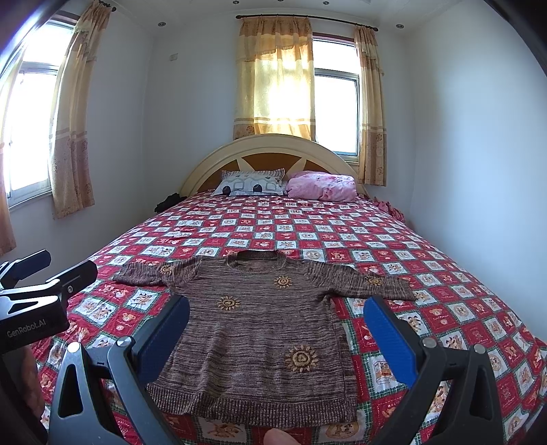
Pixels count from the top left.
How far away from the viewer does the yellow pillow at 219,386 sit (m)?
no yellow pillow in this image

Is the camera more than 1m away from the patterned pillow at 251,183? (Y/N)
Y

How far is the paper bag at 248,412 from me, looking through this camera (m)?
not in frame

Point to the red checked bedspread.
342,226

